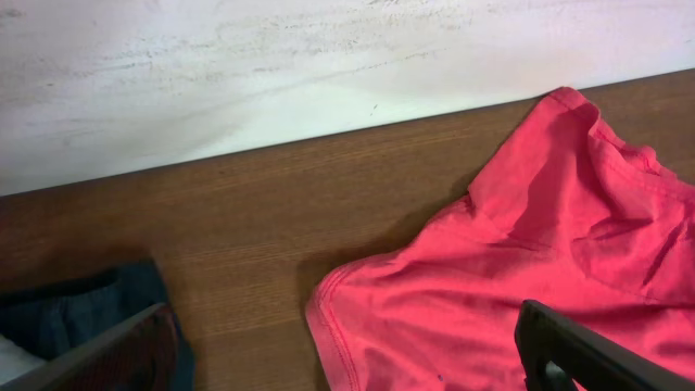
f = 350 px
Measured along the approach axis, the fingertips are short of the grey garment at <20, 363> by 7 centimeters.
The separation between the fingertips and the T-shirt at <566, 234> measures 26 centimeters.
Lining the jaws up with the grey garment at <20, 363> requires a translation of 19 centimeters to the left and 11 centimeters down.
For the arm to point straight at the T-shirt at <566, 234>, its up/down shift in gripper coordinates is 8 centimeters down.
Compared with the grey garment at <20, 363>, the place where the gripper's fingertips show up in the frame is higher.
